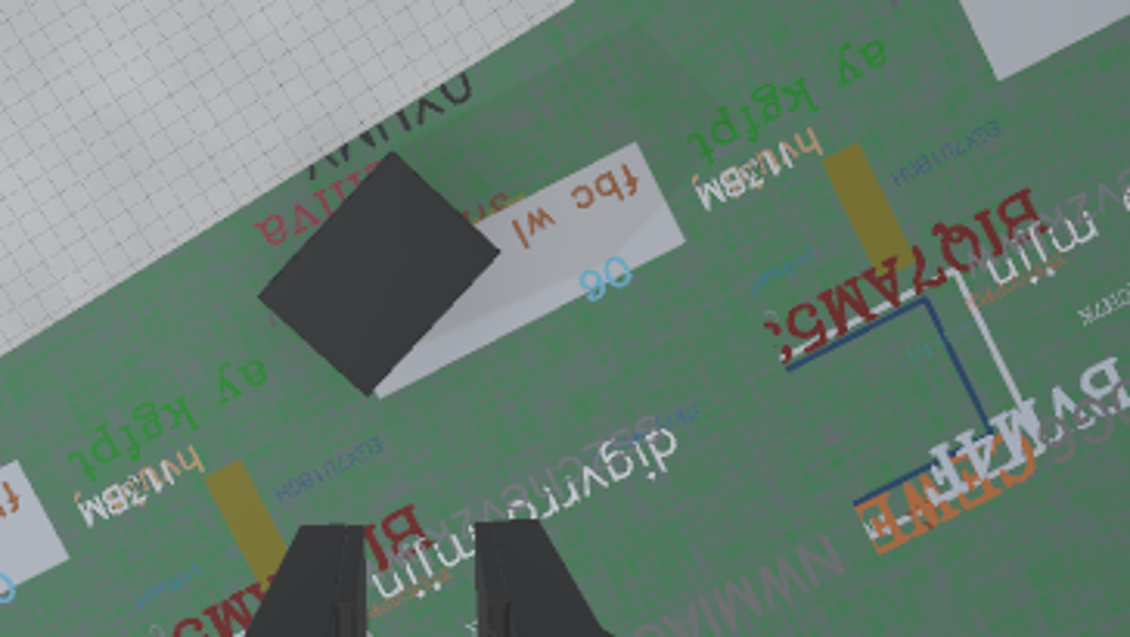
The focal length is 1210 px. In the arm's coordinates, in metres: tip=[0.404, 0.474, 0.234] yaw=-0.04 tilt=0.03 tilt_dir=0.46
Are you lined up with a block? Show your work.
Block: at (380, 274)
Where the gripper would land: (389, 293)
Error right in the image ≈ -0.003 m
Error up in the image ≈ 0.006 m
Image right, in the arm's axes = (cos(yaw), sin(yaw)) = (cos(-0.04), sin(-0.04)) = (0.999, -0.040)
Image up, in the arm's axes = (-sin(yaw), cos(yaw)) = (0.040, 0.999)
Move = error right · image right + error up · image up = -0.003 · (0.999, -0.040) + 0.006 · (0.040, 0.999) = (-0.003, 0.006) m
New position = tip + move = (0.404, 0.474) + (-0.003, 0.006) = (0.401, 0.480) m
Distance to move = √((-0.003)² + 0.006²) = 0.007 m
Lined up (within 0.02 m)? 0.007 < 0.02, so yes
